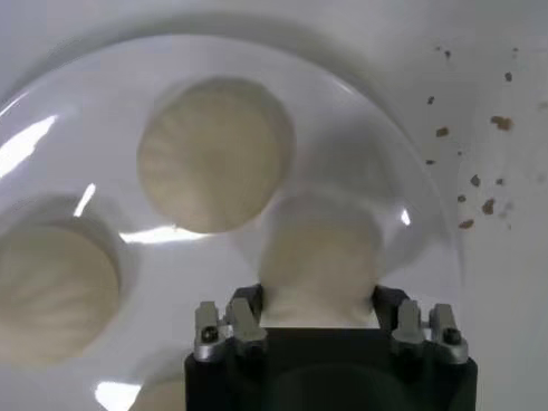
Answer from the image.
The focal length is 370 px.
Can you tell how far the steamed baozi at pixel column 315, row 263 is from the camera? 226 mm
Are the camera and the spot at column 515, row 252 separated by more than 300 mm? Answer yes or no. no
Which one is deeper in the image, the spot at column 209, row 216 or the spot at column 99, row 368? the spot at column 99, row 368
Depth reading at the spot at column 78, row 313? 204 mm
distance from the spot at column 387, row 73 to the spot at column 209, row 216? 144 mm
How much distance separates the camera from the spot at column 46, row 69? 234 mm
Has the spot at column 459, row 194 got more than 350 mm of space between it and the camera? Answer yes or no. no
